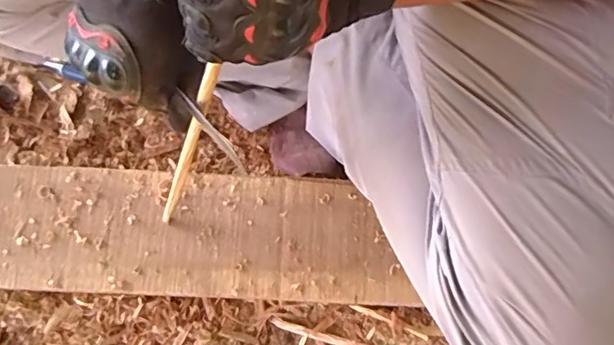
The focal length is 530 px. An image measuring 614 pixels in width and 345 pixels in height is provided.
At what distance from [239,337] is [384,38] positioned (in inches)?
13.16

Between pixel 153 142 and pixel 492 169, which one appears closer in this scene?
pixel 492 169

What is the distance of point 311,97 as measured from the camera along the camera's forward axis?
1.756 ft

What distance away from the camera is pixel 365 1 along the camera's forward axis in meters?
0.31

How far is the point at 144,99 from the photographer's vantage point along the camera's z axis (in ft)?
1.29

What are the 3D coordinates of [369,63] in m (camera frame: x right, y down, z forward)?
(0.053, -0.090, 0.442)

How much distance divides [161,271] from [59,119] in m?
0.22

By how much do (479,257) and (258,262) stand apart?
22.7 centimetres

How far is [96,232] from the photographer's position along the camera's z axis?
51.4 centimetres

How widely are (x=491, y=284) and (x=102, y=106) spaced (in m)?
0.46

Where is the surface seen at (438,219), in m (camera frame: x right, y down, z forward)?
(0.093, 0.033, 0.369)

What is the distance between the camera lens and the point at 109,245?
51.1 centimetres

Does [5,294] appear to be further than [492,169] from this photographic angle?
Yes

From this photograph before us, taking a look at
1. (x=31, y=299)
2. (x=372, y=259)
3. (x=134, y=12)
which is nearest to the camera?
(x=134, y=12)

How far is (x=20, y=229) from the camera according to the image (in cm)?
51.6

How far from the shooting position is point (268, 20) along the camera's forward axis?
279mm

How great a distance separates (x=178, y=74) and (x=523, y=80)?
0.773ft

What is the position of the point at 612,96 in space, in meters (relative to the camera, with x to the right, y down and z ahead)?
(0.181, -0.045, 0.311)

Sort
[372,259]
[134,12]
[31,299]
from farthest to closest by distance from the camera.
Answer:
1. [31,299]
2. [372,259]
3. [134,12]

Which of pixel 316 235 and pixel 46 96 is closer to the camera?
pixel 316 235

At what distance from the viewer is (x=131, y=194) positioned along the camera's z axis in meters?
0.52

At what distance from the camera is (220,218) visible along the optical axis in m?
0.52
